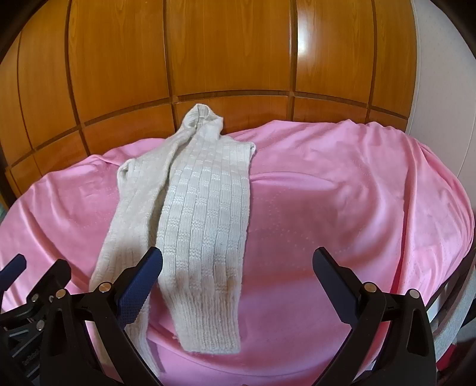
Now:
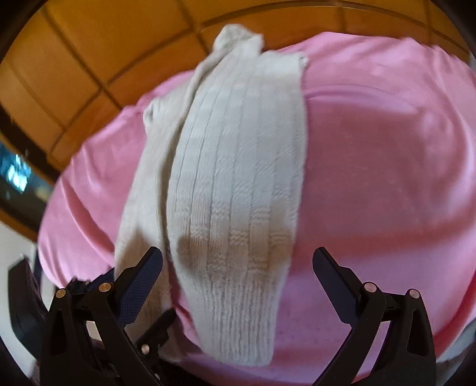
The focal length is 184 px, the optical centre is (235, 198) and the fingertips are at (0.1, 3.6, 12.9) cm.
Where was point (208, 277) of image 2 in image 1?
[191, 294]
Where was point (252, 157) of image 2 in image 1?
[215, 222]
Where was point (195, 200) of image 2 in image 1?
[178, 246]
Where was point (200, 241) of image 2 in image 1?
[184, 271]
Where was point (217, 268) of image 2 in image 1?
[195, 288]
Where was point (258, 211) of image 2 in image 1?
[218, 256]
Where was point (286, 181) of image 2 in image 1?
[235, 239]
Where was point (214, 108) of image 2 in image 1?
[189, 184]
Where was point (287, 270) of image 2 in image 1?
[240, 291]
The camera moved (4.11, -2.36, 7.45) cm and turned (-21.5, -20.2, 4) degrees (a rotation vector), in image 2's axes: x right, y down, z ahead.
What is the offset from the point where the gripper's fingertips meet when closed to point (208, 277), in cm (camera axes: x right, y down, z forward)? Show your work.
Same point in image 1: (191, 294)
Lens distortion: too large to triangulate
Depth ≈ 11.3 cm
Right of the camera ≈ -1.8 cm
Down from the camera ≈ 5.3 cm
Offset = (right, down, depth) - fingertips = (-1.8, 5.3, 11.3) - (0.1, 3.6, 12.9) = (-1.9, 1.7, -1.6) cm
Between the fingers? maybe
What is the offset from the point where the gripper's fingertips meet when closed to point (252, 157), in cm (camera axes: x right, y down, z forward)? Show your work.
Same point in image 1: (215, 222)
Lens distortion: small
With the camera's turn undone = (215, 222) rotated by (21.5, 20.2, -4) degrees = (281, 150)
Disparity in x = 281 - 252 = 29 px
Pixels from centre = 281 - 235 = 46 px
Depth = (focal length * move right - pixels from centre * move ahead) / disparity = (184 * 4.11 - 46 * 7.45) / 29 = (756.24 - 342.7) / 29 = 413.54 / 29 = 14.3 cm
Right of the camera = (x - centre x) * depth / focal length = (252 - 235) * 14.3 / 184 = 1.3 cm
Down from the camera = (y - centre y) * depth / focal length = (157 - 198) * 14.3 / 184 = -3.2 cm
Offset = (right, down, depth) - fingertips = (1.3, -3.2, 14.3) - (0.1, 3.6, 12.9) = (1.2, -6.8, 1.4) cm
Between the fingers? no
